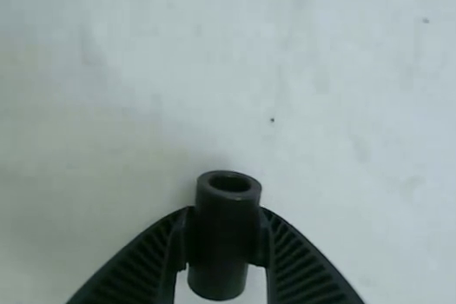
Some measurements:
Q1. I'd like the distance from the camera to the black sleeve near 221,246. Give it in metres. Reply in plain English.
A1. The black sleeve near 221,246 sits 0.114 m from the camera.

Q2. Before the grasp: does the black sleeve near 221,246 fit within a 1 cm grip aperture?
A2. No.

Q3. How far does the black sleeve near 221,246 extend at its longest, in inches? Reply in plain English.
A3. Lengthwise, the black sleeve near 221,246 comes in at around 1.6 in.

